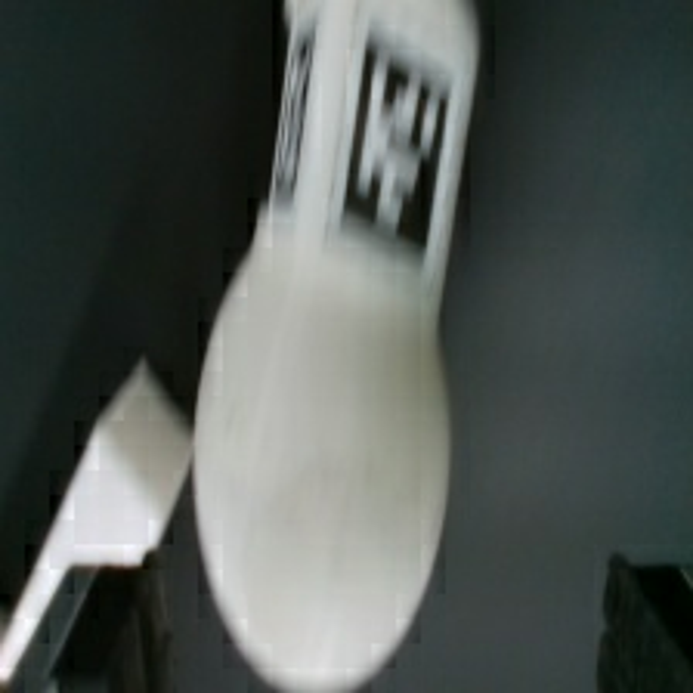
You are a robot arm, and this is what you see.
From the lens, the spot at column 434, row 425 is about 10.5 cm away.
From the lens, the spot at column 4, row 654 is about 12.2 cm away.
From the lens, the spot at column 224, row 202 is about 14.2 cm away.
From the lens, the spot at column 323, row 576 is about 9.8 cm away.
